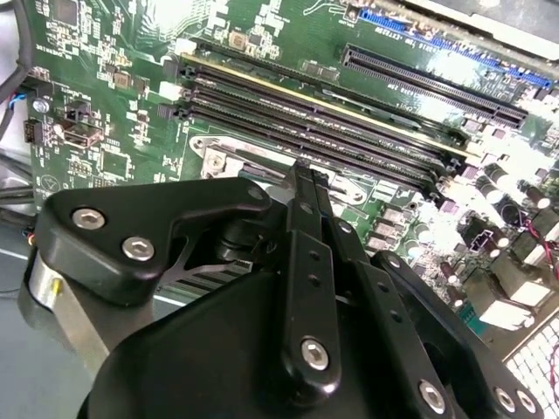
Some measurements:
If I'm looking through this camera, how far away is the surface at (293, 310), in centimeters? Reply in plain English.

It's about 6.9 cm away.

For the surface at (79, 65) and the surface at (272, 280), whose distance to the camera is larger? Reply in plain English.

The surface at (79, 65), I'd say.

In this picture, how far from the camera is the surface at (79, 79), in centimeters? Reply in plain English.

Its depth is about 17.8 cm.

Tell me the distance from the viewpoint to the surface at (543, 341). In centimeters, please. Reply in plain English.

18.6 cm or so.

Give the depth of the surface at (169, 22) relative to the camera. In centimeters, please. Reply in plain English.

Approximately 16.0 cm.

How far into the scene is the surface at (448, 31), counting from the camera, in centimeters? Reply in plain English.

Roughly 9.2 cm.

